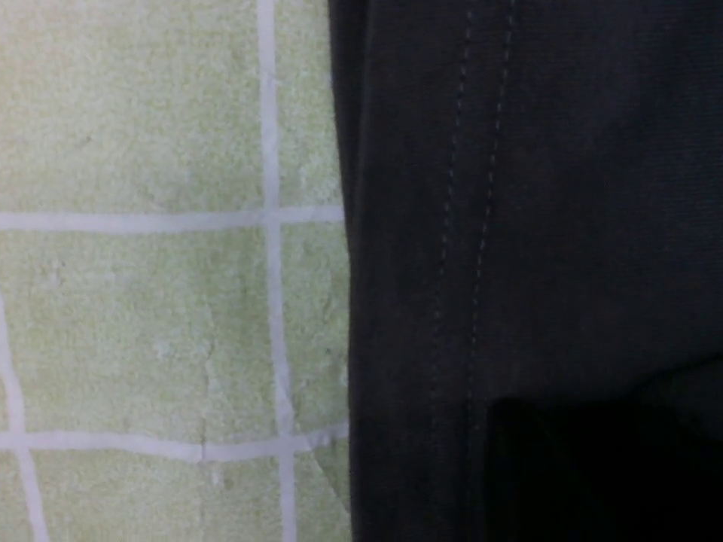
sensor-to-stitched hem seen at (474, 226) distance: 4.1 in
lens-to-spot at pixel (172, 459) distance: 4.7 in
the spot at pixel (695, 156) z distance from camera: 4.1 in
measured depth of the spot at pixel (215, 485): 4.8 in
